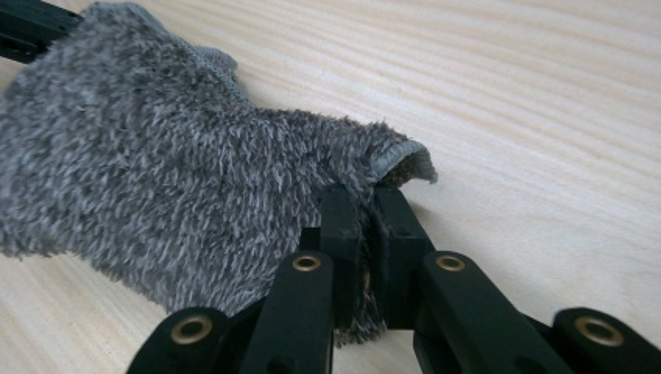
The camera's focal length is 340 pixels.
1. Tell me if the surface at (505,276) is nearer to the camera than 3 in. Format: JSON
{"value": false}
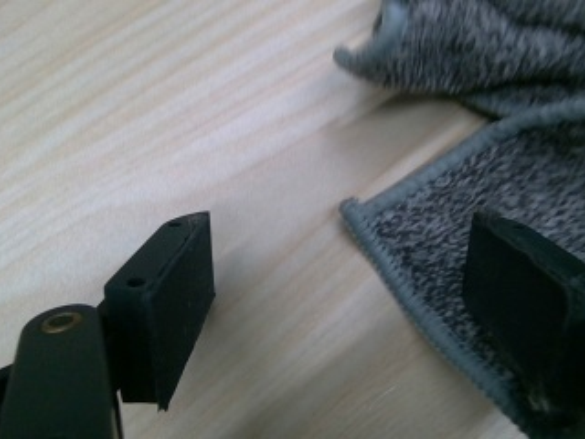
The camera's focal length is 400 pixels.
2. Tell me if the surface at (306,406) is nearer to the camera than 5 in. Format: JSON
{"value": true}
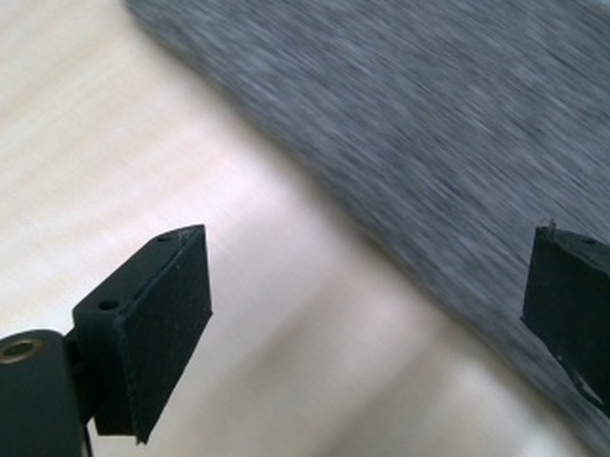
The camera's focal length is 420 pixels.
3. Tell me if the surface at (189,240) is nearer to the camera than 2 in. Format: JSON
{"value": false}
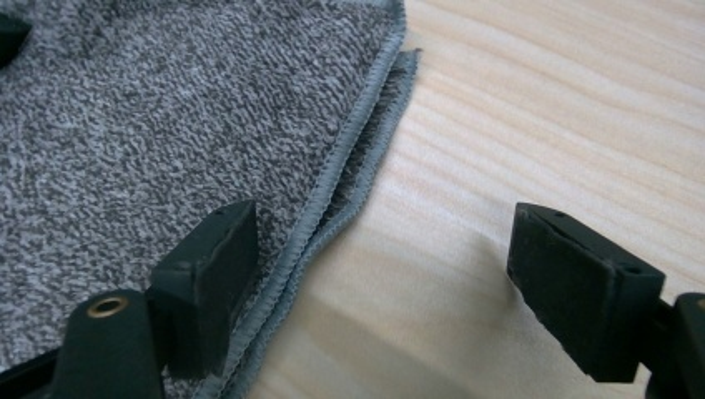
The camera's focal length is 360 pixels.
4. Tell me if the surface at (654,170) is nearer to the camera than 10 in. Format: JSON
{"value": true}
